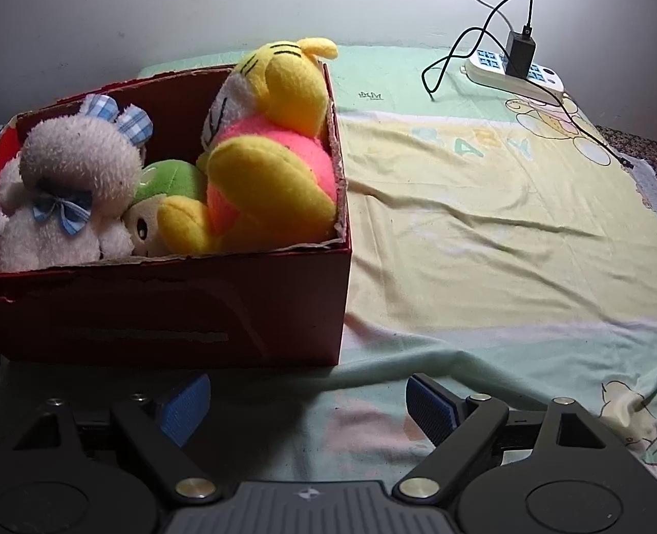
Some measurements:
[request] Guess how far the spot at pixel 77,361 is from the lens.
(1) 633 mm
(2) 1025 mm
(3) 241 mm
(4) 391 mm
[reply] 3
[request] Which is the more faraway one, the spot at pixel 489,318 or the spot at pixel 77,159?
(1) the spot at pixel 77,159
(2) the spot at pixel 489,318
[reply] 2
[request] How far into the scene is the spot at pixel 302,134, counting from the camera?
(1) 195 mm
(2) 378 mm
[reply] 1
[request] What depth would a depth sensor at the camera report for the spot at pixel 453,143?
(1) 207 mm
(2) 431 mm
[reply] 2
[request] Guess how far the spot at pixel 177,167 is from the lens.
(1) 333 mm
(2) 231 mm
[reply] 2
